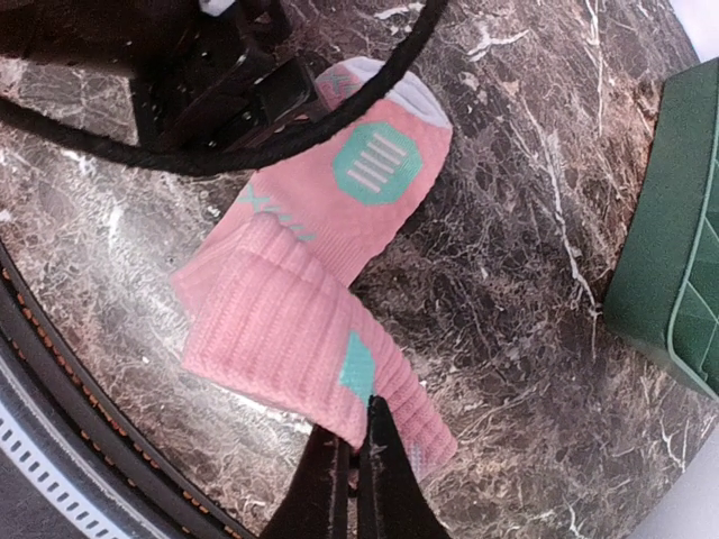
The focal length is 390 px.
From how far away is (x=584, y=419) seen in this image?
29.5cm

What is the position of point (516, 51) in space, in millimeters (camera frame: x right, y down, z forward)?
(129, -169, 245)

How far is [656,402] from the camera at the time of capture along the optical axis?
320 millimetres

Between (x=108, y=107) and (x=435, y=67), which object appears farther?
(x=435, y=67)

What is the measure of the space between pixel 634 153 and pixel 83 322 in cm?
46.3

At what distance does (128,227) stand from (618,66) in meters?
0.427

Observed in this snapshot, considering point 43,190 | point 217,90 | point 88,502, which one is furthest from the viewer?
point 88,502

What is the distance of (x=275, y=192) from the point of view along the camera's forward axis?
0.214 metres

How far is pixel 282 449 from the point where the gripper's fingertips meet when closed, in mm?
192

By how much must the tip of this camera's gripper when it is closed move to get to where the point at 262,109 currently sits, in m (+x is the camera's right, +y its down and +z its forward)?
(-0.034, -0.092, 0.056)

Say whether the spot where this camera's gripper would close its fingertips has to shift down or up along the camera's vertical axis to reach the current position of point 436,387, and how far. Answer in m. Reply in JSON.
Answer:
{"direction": "down", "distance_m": 0.053}

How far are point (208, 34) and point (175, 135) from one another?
40 millimetres

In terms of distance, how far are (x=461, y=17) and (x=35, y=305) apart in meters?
0.364

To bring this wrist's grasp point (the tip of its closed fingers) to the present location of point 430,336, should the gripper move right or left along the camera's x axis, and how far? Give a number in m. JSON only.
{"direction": "right", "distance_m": 0.055}

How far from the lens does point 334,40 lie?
0.723 feet

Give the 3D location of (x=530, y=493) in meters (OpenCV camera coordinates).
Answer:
(0.172, 0.210, 0.293)

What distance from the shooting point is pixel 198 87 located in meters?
0.116

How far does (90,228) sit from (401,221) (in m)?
0.196

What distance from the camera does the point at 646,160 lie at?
0.281m

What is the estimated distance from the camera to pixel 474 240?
0.252 meters

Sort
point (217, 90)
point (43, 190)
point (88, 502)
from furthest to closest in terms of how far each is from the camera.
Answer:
point (88, 502)
point (43, 190)
point (217, 90)

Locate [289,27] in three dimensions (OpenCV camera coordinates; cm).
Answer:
(-3.6, -14.7, 19.9)

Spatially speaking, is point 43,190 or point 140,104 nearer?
point 140,104

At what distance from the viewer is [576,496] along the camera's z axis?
0.310 metres

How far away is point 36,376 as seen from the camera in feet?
0.670

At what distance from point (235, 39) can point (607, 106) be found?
31.8 centimetres

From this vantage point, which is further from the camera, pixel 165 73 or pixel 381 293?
pixel 381 293
